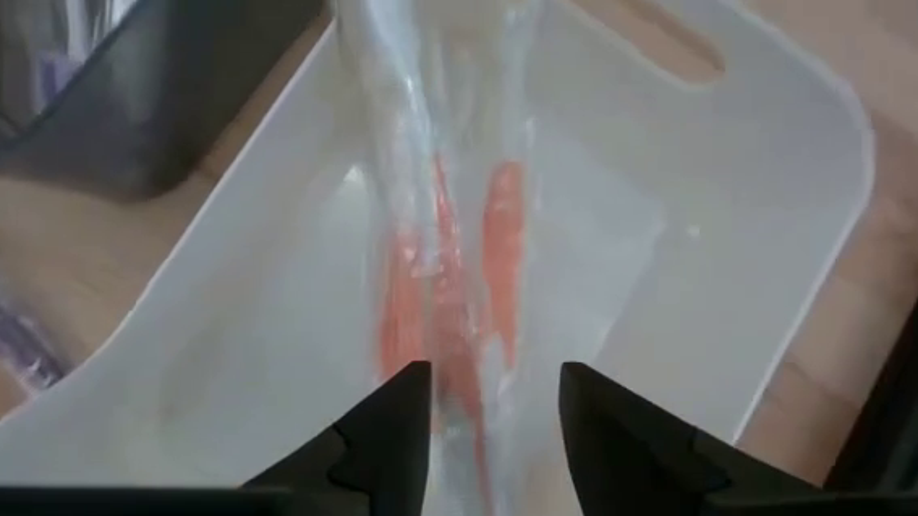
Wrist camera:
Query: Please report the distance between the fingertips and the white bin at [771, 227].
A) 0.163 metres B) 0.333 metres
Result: A
